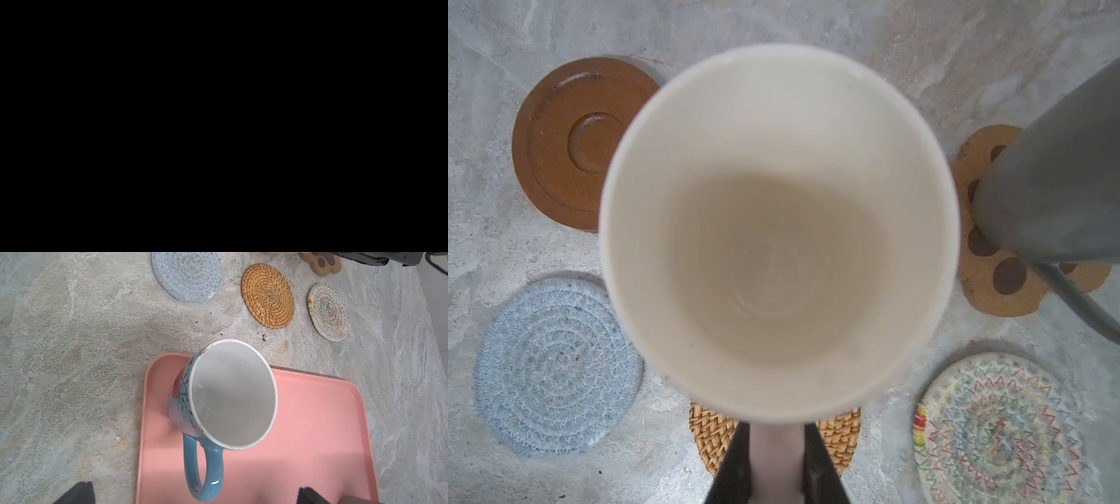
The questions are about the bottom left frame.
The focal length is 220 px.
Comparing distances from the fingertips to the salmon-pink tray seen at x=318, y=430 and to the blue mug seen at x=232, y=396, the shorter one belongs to the blue mug.
